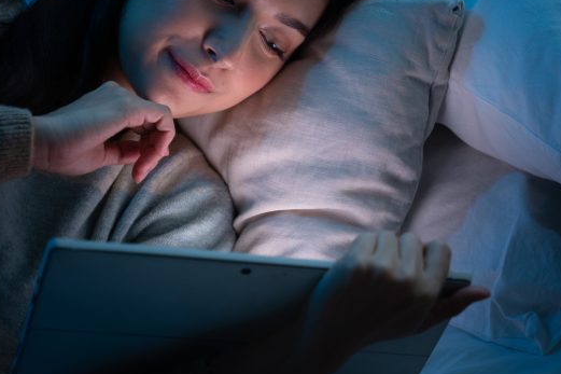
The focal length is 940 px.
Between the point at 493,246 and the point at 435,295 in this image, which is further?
the point at 493,246

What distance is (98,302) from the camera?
2.45 feet

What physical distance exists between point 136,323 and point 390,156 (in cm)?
39

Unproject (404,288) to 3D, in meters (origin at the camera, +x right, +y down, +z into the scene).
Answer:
(0.10, 0.08, 0.74)

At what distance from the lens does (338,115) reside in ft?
3.46

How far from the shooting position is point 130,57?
105cm

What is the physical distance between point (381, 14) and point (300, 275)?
1.42ft

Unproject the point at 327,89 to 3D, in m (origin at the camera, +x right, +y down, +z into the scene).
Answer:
(0.05, -0.11, 1.07)

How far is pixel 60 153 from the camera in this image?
90 centimetres

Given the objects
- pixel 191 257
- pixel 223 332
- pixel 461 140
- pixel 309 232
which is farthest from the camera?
pixel 461 140

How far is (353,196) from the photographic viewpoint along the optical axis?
1.05 m

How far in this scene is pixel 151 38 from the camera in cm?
103

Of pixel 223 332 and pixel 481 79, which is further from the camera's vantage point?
pixel 481 79

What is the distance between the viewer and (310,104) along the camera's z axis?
1072 mm

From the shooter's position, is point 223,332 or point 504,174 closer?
point 223,332

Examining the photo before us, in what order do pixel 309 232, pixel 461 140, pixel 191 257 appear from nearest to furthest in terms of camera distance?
pixel 191 257 < pixel 309 232 < pixel 461 140

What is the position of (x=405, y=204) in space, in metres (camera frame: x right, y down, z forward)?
(0.15, 0.02, 1.09)

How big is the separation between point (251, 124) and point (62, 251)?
1.48 feet

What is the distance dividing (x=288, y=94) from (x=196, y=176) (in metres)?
0.14

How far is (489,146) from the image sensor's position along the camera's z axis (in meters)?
1.09

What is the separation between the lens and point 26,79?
3.57 feet

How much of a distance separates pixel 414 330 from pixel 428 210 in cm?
40

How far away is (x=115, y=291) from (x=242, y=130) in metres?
0.41
